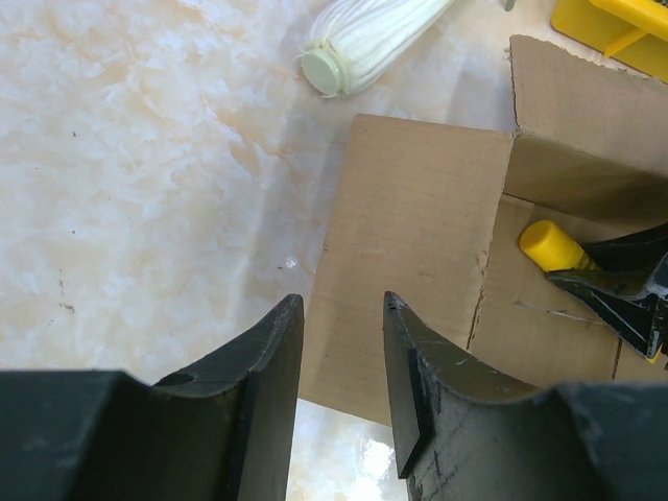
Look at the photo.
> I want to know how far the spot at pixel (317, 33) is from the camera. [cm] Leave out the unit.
25
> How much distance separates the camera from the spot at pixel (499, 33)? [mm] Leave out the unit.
315
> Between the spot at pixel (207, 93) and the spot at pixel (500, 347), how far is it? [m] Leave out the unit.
0.28
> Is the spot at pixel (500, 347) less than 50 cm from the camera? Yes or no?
Yes
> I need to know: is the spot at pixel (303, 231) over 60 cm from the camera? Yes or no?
No
